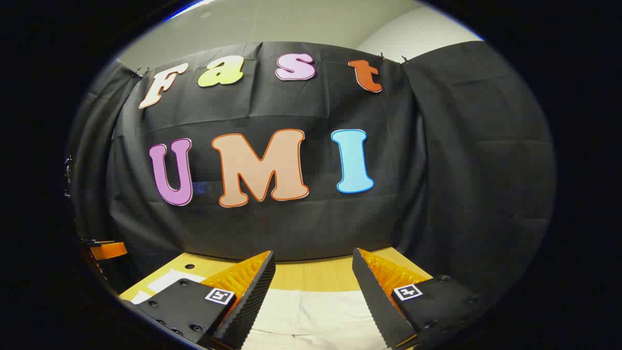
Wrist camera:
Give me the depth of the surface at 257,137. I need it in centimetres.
57.2
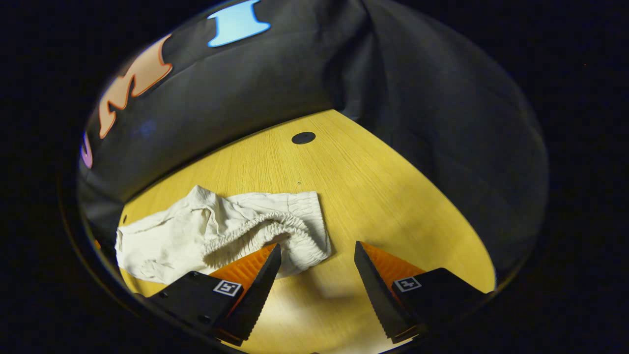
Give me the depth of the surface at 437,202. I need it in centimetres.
17.6
